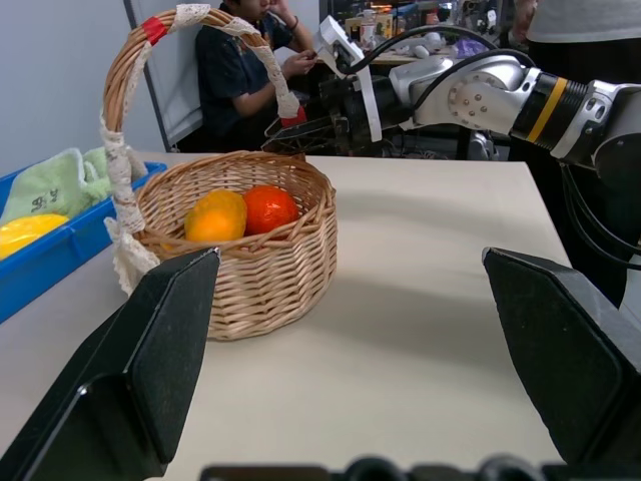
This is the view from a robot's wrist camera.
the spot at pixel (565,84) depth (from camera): 12.2 in
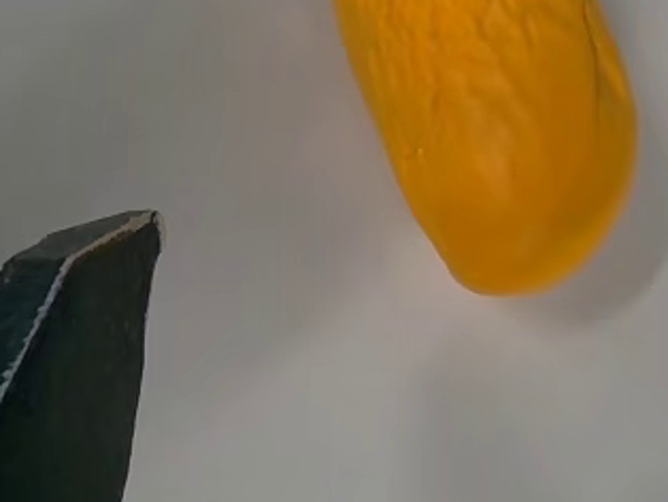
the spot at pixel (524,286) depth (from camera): 6.2 in
